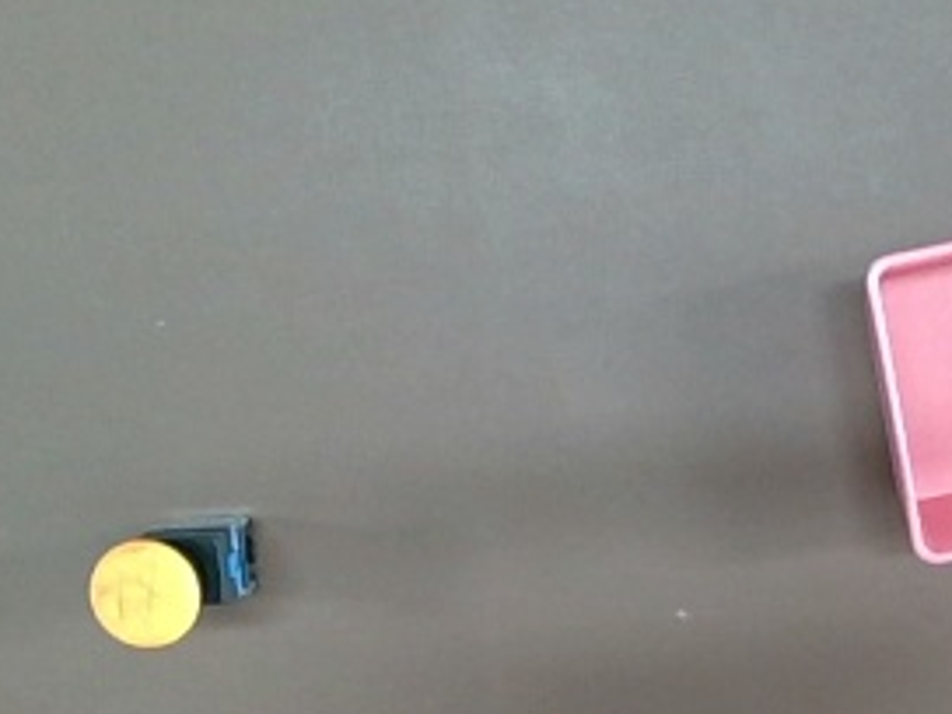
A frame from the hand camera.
If the camera panned left, would the yellow button at pixel (145,596)'s distance from the centre of the view grow?
1. no
2. yes
1
Compared with panning right, does panning the camera left carry less or more chance of the yellow button at pixel (145,596) blocking the middle of the view?
1. more
2. less
1
